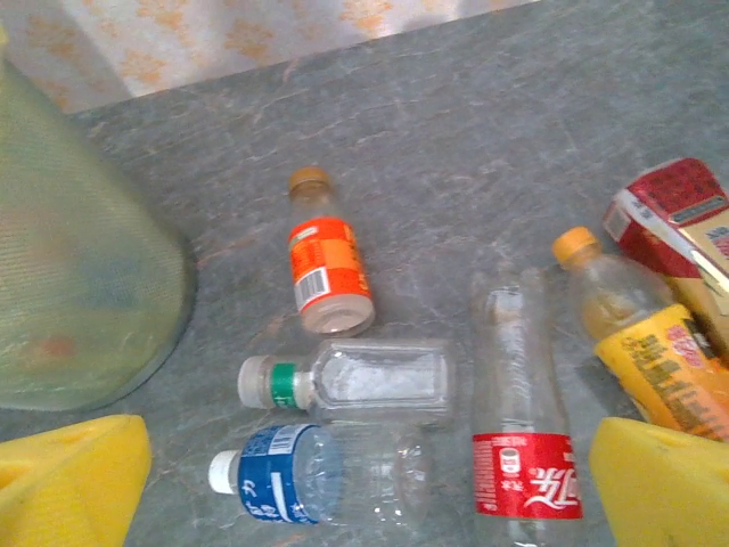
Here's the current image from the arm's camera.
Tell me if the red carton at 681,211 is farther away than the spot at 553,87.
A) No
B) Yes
A
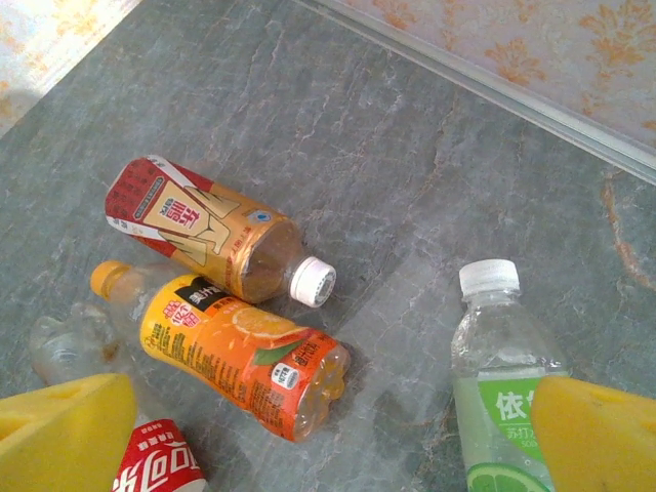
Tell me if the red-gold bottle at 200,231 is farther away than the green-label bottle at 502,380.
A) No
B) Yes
B
